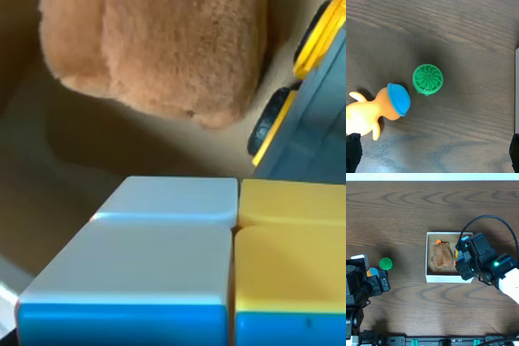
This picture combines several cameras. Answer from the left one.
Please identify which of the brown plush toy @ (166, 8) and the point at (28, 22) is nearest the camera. brown plush toy @ (166, 8)
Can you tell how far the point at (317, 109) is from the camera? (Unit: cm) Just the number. 13.6
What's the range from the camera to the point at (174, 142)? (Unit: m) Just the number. 0.216
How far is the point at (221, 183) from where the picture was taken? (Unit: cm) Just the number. 9.7
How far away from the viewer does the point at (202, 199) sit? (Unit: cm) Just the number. 8.9
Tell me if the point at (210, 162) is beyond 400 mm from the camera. no
